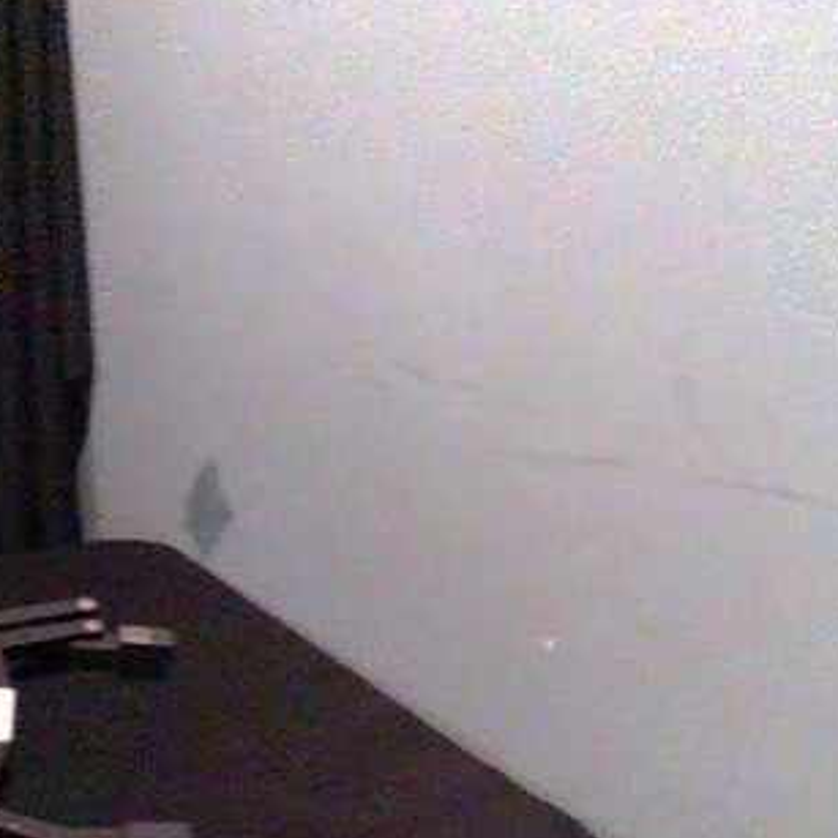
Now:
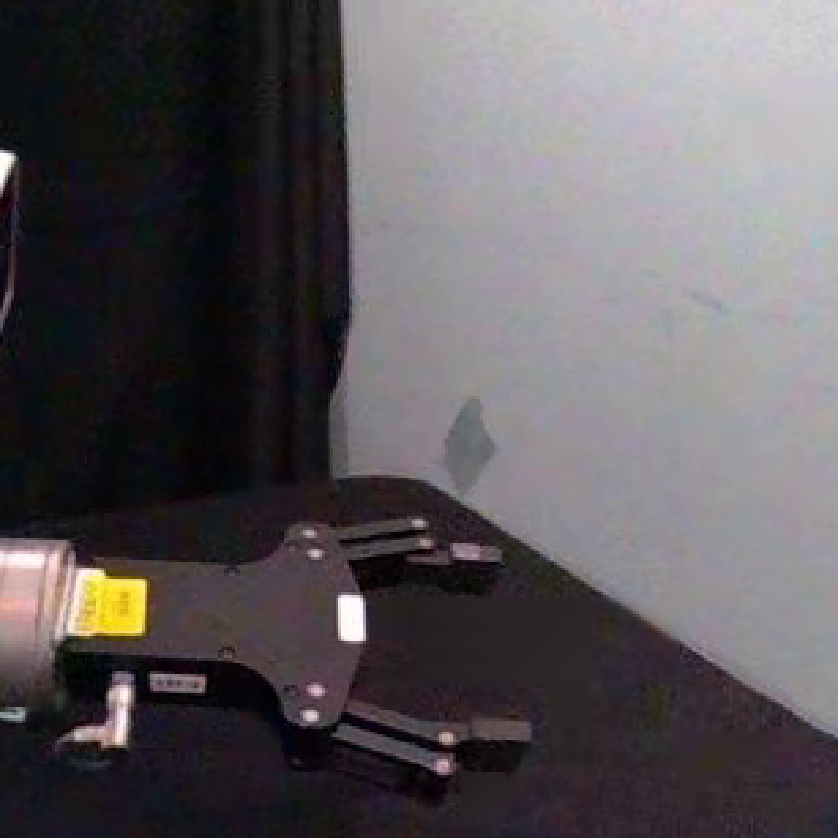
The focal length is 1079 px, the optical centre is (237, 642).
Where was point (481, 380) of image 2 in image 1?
[218, 443]
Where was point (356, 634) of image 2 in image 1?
[0, 733]
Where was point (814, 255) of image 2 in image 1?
[504, 326]
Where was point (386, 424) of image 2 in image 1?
[132, 485]
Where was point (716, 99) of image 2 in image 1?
[411, 171]
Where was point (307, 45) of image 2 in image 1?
[37, 97]
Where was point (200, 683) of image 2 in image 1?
out of view
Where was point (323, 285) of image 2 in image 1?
[63, 341]
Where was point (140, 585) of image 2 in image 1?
out of view
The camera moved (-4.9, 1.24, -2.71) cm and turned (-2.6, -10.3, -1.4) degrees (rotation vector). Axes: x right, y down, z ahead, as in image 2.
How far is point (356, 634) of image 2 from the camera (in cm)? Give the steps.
Match in image 1: (0, 733)
Lens distortion: small
Without the rotation = (0, 733) rotated by (2.6, 10.3, 1.4) degrees = (197, 679)
Parallax in x = 197 - 356 = -159 px
Pixels from centre = 197 - 237 = -40 px
Depth = (focal length * move right - pixels from centre * move ahead) / parallax = (1079 * (-4.9) - (-40) * (-2.71)) / (-159) = (-5287.1 - 108.4) / (-159) = -5395.5 / (-159) = 33.9 cm
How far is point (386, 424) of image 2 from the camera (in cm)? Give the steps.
Match in image 1: (132, 485)
Lens distortion: small
Without the rotation = (132, 485) rotated by (2.6, 10.3, 1.4) degrees = (331, 435)
Parallax in x = 331 - 386 = -55 px
Pixels from centre = 331 - 237 = 94 px
Depth = (focal length * move right - pixels from centre * move ahead) / parallax = (1079 * (-4.9) - 94 * (-2.71)) / (-55) = (-5287.1 - (-254.74)) / (-55) = -5032.36 / (-55) = 91.5 cm
